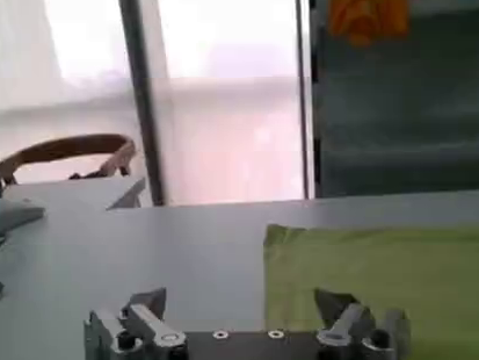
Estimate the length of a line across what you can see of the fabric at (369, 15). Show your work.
Real span ≈ 18.2 cm
Edge pixels: (329, 15), (408, 15)
Apparent span = 408 - 329 = 79 px
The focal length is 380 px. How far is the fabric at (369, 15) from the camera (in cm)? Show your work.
Distance from the camera = focal length · real span / apparent span = 380 · 18.2 / 79 = 87.5 cm
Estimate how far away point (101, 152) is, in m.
1.72
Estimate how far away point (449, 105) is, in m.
1.29
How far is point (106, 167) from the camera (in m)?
1.34
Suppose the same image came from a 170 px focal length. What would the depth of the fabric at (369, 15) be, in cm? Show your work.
Distance from the camera = focal length · real span / apparent span = 170 · 18.2 / 79 = 39.2 cm
